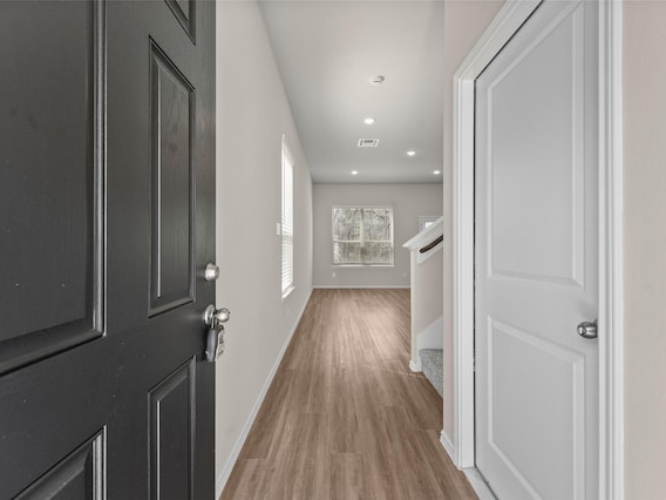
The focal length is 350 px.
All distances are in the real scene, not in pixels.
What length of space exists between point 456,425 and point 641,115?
1.47 meters

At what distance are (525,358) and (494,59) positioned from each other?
123cm

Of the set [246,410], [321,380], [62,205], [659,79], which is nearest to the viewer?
[62,205]

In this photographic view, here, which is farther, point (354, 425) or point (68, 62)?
point (354, 425)

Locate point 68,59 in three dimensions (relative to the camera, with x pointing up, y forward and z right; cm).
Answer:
(25, 46, -35)

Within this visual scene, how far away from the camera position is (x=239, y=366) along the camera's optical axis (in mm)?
1862

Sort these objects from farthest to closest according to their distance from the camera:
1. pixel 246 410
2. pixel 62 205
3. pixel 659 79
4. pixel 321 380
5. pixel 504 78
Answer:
pixel 321 380 → pixel 246 410 → pixel 504 78 → pixel 659 79 → pixel 62 205

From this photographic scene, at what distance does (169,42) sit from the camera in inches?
28.4

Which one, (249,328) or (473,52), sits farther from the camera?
(249,328)

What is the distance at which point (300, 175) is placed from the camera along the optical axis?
561cm

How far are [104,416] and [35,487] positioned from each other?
0.12 meters

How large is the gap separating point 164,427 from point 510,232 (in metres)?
1.32

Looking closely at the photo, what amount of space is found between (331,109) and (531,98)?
127 inches

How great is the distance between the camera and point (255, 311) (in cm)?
224

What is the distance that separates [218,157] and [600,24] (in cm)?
135

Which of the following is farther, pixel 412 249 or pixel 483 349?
pixel 412 249

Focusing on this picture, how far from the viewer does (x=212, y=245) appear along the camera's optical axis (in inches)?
38.4

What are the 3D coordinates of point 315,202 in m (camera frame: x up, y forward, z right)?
(1.24, 9.07, -0.45)

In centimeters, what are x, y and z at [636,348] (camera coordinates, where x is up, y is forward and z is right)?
(-23, 82, 71)

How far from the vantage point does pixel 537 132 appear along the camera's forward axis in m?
1.22

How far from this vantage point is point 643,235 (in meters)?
0.80

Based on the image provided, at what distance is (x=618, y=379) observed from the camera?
0.86 m

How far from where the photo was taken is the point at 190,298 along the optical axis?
32.6 inches
